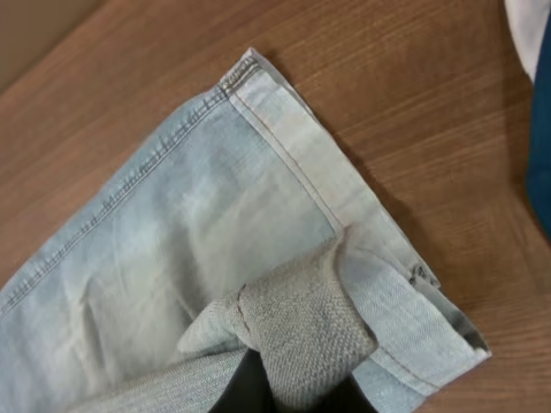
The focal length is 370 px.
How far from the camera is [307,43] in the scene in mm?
252

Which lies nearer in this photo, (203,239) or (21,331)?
(203,239)

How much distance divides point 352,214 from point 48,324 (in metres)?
0.309

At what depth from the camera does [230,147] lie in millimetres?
272

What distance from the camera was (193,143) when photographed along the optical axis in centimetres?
28.7

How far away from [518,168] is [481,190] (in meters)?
0.021

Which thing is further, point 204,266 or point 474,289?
point 204,266

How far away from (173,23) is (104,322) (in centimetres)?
25.6

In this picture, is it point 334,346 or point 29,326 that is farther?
point 29,326

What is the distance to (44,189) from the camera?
374 mm

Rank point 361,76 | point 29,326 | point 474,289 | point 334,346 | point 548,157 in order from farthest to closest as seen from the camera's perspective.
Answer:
point 29,326, point 361,76, point 474,289, point 548,157, point 334,346

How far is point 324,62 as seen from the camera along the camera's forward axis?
245 mm

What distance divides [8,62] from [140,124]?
7.11 inches

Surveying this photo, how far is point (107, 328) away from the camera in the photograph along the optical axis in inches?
12.73

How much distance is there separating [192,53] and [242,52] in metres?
0.046

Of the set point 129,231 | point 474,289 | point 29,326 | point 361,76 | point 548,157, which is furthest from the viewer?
point 29,326

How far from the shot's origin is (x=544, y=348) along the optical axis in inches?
7.18

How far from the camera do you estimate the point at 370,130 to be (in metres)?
0.229

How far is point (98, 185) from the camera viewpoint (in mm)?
340

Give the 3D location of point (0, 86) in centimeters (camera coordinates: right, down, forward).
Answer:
(-28.8, -12.6, 40.7)

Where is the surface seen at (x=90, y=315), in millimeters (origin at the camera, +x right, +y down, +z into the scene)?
(-161, 95, 334)

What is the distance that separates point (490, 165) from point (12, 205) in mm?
438

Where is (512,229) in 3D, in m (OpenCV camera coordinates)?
(0.127, 0.012, 0.192)
